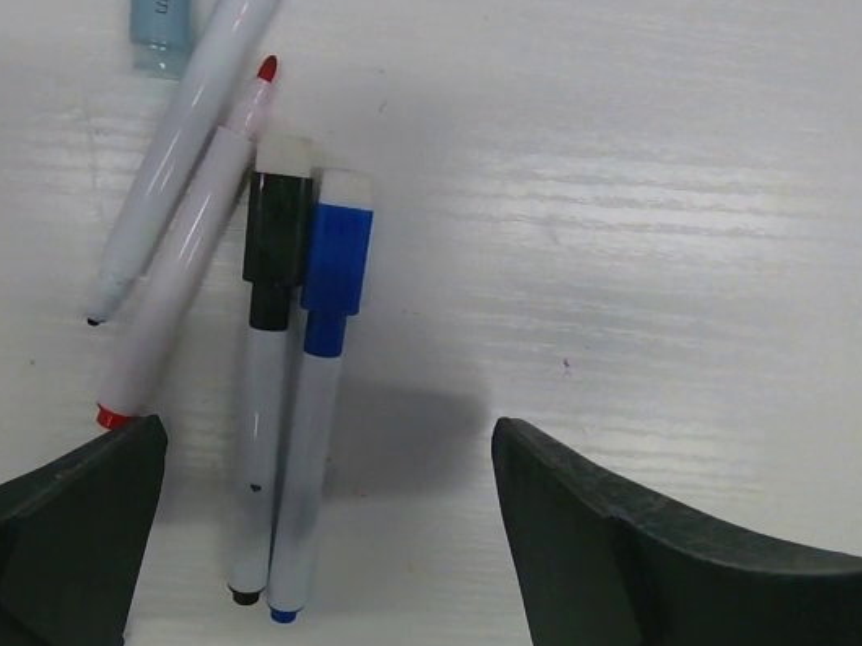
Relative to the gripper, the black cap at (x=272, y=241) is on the left.
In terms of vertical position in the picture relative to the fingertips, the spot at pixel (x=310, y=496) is further down.
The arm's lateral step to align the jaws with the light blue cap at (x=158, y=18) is 3.2 centimetres left.
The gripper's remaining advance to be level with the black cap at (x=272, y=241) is 2.0 centimetres.
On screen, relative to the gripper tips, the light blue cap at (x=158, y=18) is higher.
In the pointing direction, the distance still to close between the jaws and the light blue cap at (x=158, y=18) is 4.7 centimetres.
